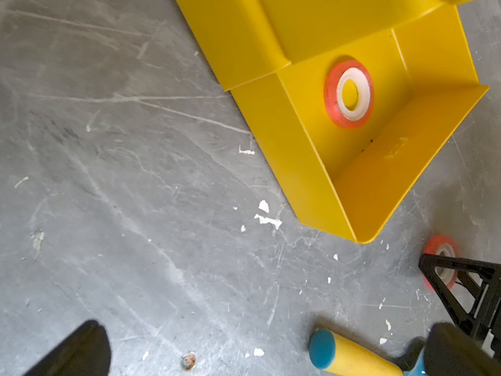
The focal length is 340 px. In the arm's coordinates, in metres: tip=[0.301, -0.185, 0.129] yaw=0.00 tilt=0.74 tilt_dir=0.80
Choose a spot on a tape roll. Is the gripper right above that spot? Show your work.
Tape roll: pixel (348, 70)
Where the gripper would land: (150, 247)
Gap right in the image ≈ 0.155 m
Gap up in the image ≈ 0.118 m
Image right, in the arm's axes = (cos(yaw), sin(yaw)) = (cos(0.00), sin(0.00)) = (1.000, 0.000)
Image up, in the arm's axes = (-sin(yaw), cos(yaw)) = (0.000, 1.000)
Move = gap right · image right + gap up · image up = 0.155 · (1.000, 0.000) + 0.118 · (0.000, 1.000) = (0.155, 0.118) m
Goal = tip + move = (0.301, -0.185) + (0.155, 0.118) = (0.456, -0.067) m
Distance to move = √(0.155² + 0.118²) = 0.195 m
Lined up (within 0.02 m)? 0.195 ≥ 0.02, so no
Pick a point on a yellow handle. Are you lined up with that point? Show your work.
Yellow handle: pixel (338, 355)
Where the gripper would land: (150, 247)
Gap right in the image ≈ 0.129 m
Gap up in the image ≈ -0.085 m
Image right, in the arm's axes = (cos(yaw), sin(yaw)) = (cos(0.00), sin(0.00)) = (1.000, 0.000)
Image up, in the arm's axes = (-sin(yaw), cos(yaw)) = (0.000, 1.000)
Move = gap right · image right + gap up · image up = 0.129 · (1.000, 0.000) + (-0.085) · (0.000, 1.000) = (0.129, -0.085) m
Goal = tip + move = (0.301, -0.185) + (0.129, -0.085) = (0.430, -0.270) m
Distance to move = √(0.129² + (-0.085)²) = 0.154 m
Lined up (within 0.02 m)? 0.154 ≥ 0.02, so no
